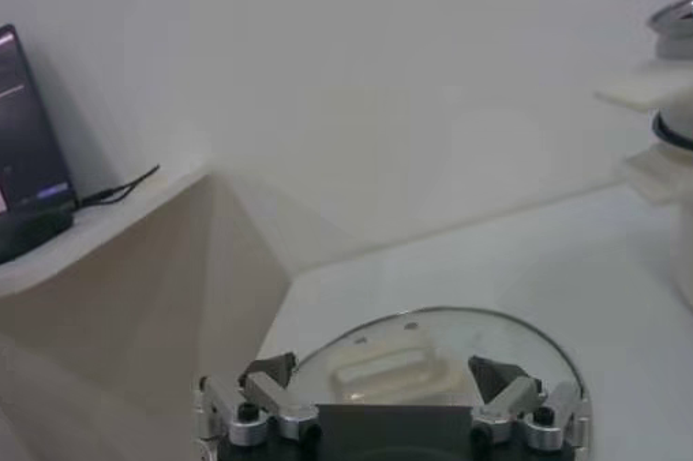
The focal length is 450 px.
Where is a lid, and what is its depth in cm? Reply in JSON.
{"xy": [399, 362], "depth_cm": 32.9}
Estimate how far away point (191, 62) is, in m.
0.59
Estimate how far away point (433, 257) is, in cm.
58.9
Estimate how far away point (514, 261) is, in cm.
51.0
